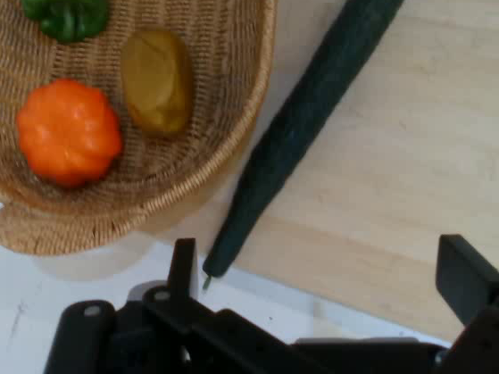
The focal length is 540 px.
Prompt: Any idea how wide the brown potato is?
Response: 57 millimeters

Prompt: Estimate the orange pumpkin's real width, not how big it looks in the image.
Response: 76 millimeters

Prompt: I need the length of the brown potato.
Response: 84 millimeters

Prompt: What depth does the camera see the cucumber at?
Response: 416 millimeters

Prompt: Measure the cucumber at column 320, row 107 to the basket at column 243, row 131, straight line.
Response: 80 millimeters

